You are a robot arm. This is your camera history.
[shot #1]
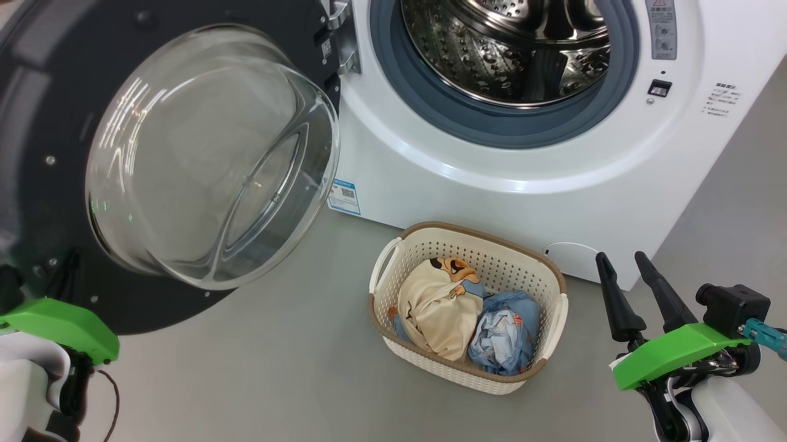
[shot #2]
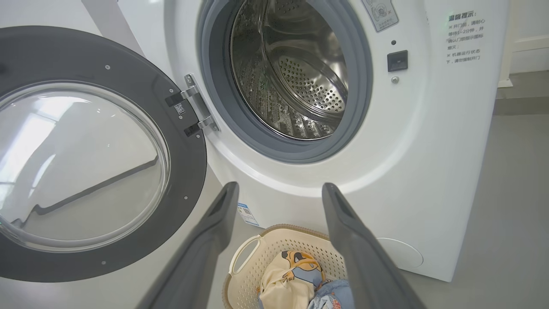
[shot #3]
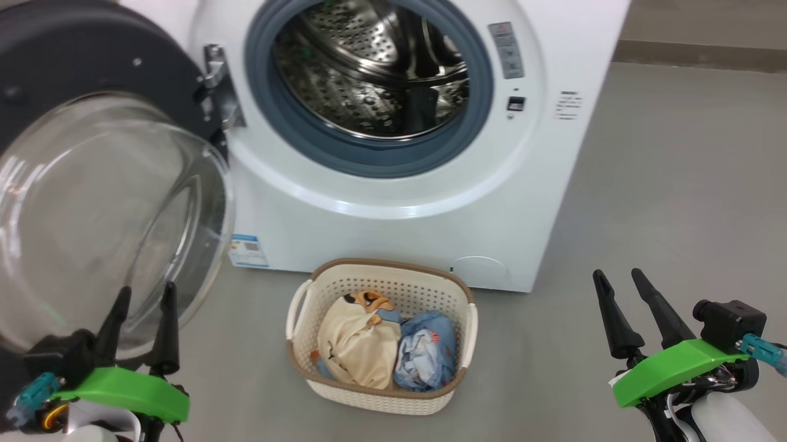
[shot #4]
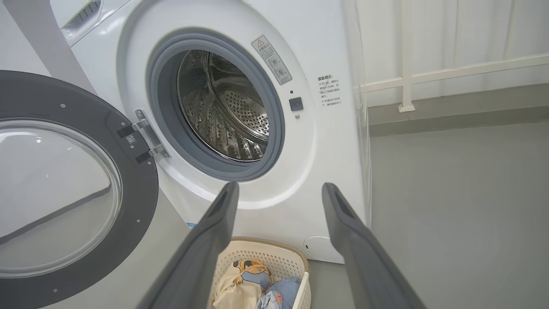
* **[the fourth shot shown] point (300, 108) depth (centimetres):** 37
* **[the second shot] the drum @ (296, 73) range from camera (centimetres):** 70
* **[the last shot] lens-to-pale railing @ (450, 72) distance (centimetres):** 99
